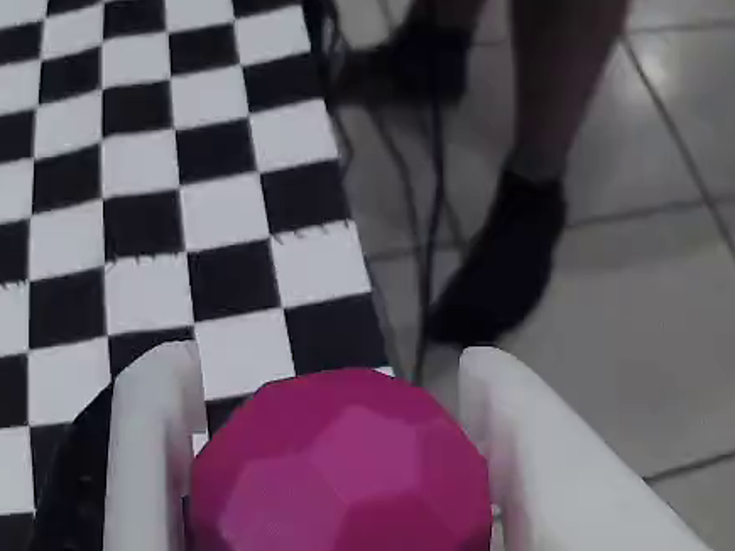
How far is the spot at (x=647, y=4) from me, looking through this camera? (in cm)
136.1 centimetres

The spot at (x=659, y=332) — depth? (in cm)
101.6 centimetres

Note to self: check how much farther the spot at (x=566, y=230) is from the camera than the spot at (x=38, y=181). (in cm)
87.0 centimetres

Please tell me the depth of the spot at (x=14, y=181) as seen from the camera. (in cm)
23.0 centimetres

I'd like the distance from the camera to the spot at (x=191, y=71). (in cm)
25.1 centimetres

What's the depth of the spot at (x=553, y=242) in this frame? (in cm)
106.7 centimetres

